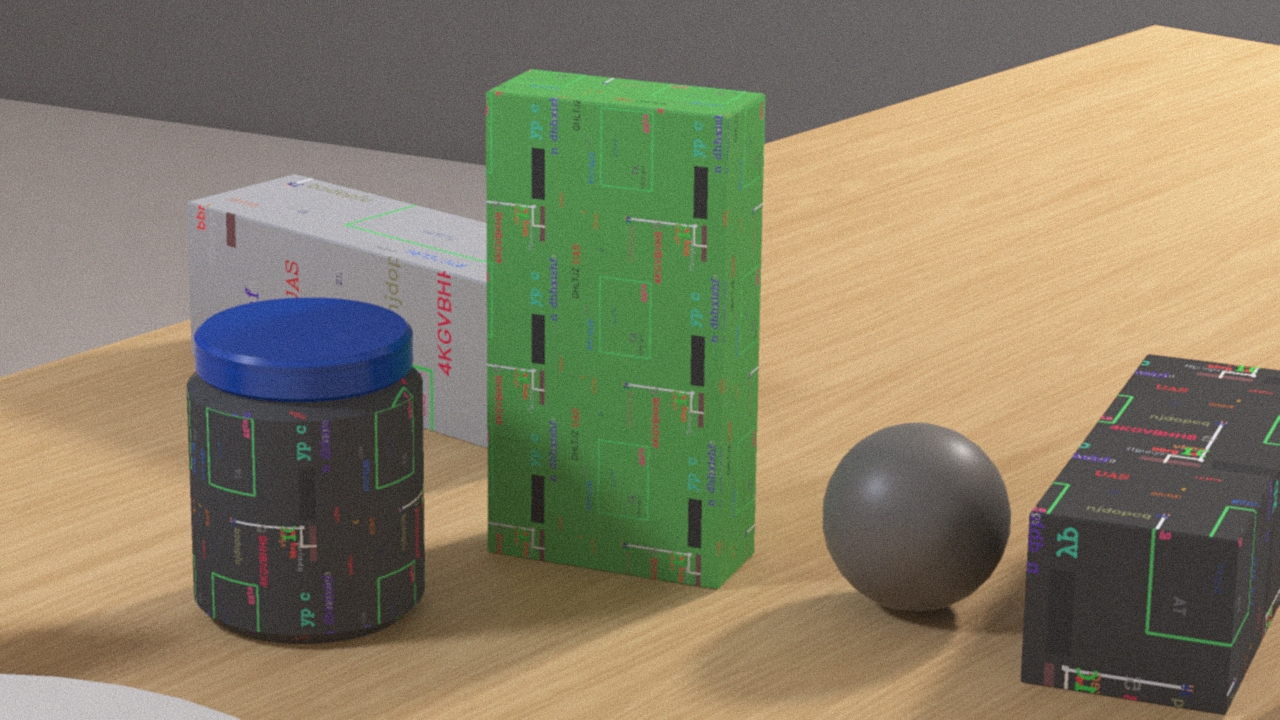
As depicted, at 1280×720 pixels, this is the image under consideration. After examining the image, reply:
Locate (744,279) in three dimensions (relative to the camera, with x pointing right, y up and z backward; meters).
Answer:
(0.037, 0.029, -1.120)

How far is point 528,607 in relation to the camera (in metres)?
1.12

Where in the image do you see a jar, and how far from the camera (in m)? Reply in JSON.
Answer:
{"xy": [306, 469], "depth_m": 1.061}

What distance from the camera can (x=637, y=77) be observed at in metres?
4.80

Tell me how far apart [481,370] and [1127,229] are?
45.7 cm

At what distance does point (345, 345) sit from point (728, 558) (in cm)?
16.9

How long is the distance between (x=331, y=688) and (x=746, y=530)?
183 mm

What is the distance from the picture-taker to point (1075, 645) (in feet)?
3.45

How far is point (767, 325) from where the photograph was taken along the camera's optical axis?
4.713 feet

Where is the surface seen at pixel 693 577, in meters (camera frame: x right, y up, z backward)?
(0.019, -0.078, -1.139)

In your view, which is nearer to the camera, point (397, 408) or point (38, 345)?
point (397, 408)

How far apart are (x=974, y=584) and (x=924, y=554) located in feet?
0.09

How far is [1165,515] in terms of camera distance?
1041 mm

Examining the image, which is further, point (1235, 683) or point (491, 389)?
point (491, 389)

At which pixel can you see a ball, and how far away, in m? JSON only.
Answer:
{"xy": [916, 517], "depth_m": 1.083}

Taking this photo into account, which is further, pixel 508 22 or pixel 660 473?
pixel 508 22

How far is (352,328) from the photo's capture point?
3.567 ft

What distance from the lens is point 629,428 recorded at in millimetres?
1131

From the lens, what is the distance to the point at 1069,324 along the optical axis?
144.3 cm
